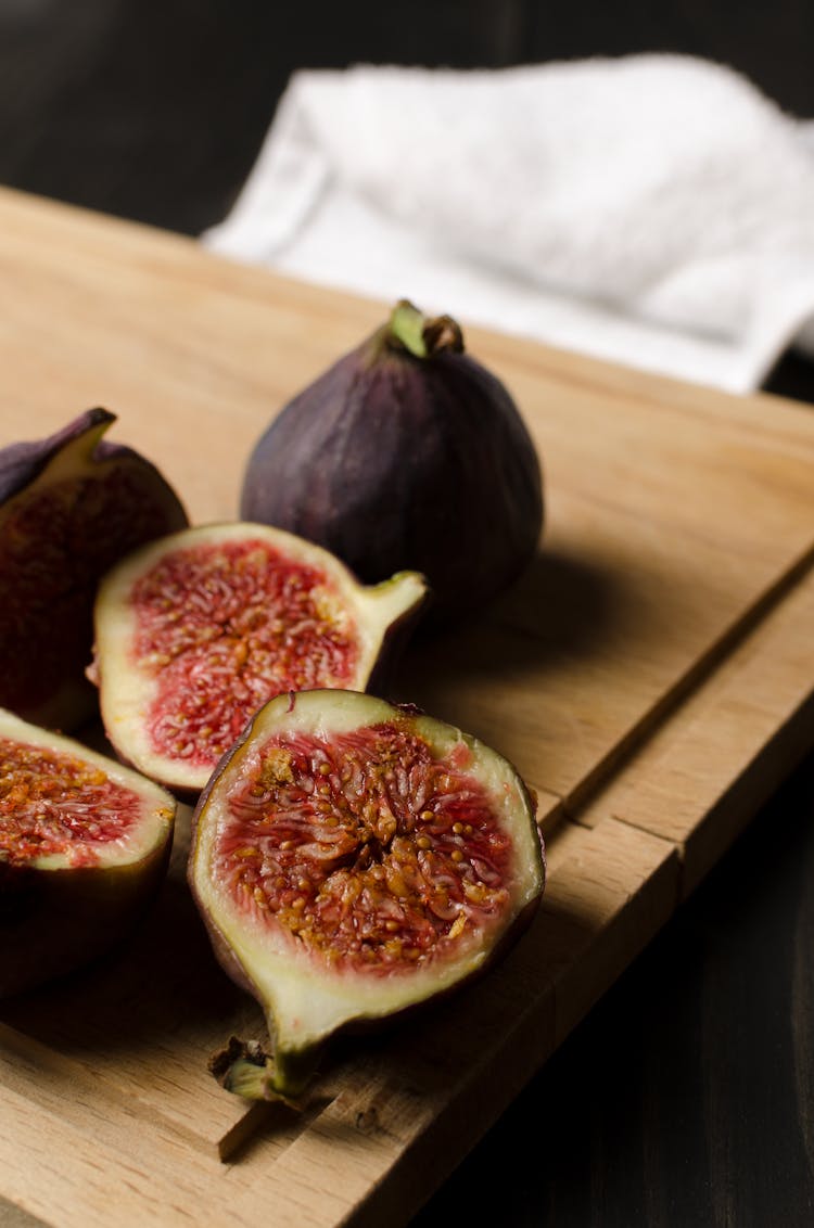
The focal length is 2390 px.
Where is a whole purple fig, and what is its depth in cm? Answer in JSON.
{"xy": [405, 465], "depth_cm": 39.9}
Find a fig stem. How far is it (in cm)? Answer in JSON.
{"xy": [422, 332], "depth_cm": 39.5}
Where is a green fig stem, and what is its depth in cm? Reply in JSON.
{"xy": [262, 1072], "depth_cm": 31.1}
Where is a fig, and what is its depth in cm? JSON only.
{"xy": [354, 871], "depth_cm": 33.0}
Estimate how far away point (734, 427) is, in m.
0.504
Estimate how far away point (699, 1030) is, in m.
0.364
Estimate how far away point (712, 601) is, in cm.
44.0
